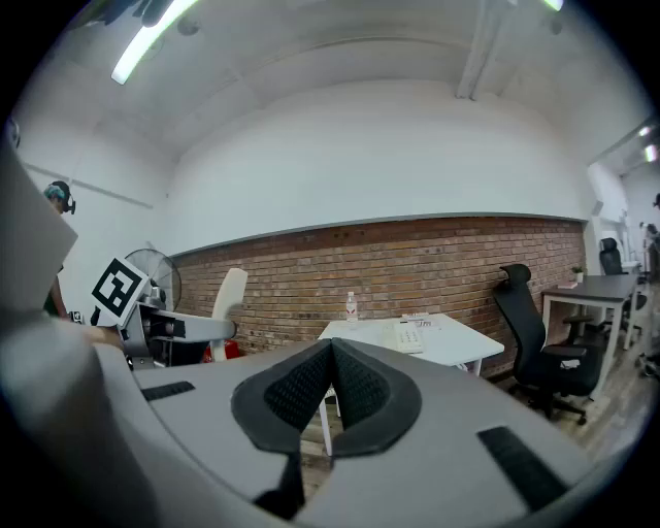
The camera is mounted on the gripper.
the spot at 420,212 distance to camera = 90.2 cm
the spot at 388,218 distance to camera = 96.1 cm
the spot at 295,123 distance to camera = 112.2 cm
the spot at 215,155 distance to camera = 133.9 cm
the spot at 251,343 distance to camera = 125.8 cm
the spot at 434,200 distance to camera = 88.3 cm
